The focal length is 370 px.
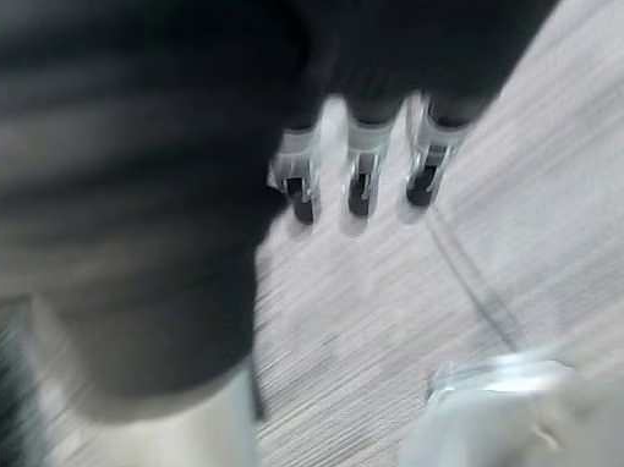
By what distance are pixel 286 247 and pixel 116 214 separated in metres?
0.643

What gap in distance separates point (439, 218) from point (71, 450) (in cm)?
103.1

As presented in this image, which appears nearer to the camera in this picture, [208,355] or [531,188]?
[208,355]

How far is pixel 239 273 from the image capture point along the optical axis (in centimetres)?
6.2

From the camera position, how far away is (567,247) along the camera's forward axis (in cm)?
47.0

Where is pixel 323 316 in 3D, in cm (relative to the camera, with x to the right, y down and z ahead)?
(1.9, 14.3, 63.4)

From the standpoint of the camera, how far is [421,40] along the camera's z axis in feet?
0.225

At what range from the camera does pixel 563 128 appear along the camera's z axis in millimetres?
489

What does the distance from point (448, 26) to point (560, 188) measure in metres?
0.516

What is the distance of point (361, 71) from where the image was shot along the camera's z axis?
0.073 m

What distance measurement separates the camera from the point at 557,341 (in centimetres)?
46.0

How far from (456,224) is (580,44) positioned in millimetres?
284

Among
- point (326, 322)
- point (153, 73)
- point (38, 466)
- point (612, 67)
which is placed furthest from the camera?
point (38, 466)

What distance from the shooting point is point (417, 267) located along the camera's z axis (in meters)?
0.563

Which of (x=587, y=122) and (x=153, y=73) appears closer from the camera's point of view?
(x=153, y=73)

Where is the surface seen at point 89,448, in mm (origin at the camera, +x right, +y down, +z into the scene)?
(-530, 514, 893)

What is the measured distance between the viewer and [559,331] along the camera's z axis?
46.1 centimetres

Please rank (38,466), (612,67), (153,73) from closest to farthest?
(153,73), (612,67), (38,466)

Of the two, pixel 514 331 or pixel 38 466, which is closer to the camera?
pixel 514 331

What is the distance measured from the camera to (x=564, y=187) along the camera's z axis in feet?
1.576

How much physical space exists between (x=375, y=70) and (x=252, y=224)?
40 mm

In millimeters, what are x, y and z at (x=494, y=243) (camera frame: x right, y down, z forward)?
(257, 15, 513)

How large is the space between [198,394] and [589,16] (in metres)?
0.659
